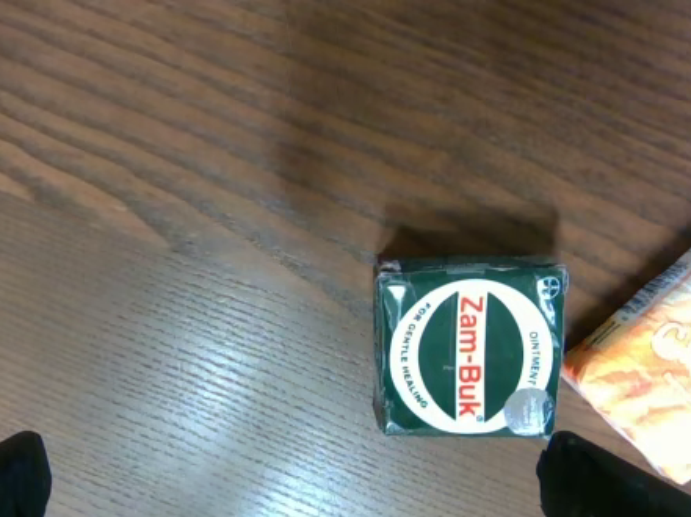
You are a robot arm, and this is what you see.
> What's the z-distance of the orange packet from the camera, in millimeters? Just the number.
166
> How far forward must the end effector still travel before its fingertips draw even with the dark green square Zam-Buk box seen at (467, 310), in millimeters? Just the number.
80
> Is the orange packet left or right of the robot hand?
right
